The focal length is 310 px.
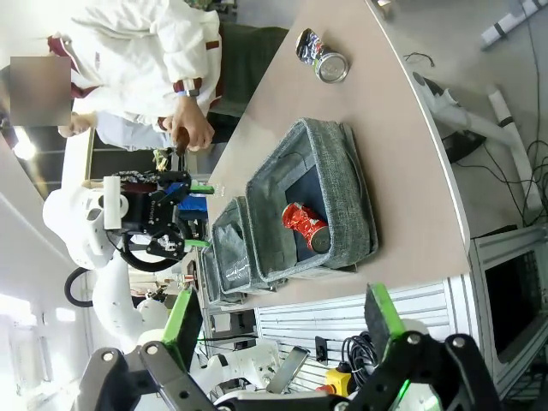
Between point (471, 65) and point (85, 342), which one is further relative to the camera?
point (85, 342)

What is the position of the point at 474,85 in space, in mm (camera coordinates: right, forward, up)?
(844, 1039, 533)

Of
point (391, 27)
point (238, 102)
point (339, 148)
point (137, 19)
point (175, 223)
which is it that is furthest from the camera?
point (391, 27)

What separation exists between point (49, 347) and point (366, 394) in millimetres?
4053

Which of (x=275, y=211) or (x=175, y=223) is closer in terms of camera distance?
(x=175, y=223)

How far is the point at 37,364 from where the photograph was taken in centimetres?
223.7

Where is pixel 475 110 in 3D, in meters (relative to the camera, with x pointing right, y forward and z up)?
(0.841, 1.059, 0.422)

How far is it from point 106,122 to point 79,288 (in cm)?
432.1

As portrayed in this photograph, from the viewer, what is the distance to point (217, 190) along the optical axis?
1249 mm

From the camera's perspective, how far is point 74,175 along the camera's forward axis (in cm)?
540.9

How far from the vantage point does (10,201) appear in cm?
230.9

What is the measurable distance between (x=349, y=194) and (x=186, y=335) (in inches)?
13.33

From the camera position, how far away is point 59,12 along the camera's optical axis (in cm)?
283.2

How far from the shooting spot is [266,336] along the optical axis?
119.9 cm

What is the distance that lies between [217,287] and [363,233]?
0.893 m

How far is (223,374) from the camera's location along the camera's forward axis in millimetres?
1054

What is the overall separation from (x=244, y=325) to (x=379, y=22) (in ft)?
9.534

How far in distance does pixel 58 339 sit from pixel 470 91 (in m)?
4.683

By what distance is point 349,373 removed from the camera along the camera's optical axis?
674 millimetres

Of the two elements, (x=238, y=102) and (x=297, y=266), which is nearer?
(x=297, y=266)

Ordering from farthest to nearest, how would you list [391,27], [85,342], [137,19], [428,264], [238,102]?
[85,342], [391,27], [238,102], [137,19], [428,264]

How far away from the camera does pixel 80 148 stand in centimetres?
551.3

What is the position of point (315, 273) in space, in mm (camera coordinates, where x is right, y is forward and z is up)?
(68, 503, -102)
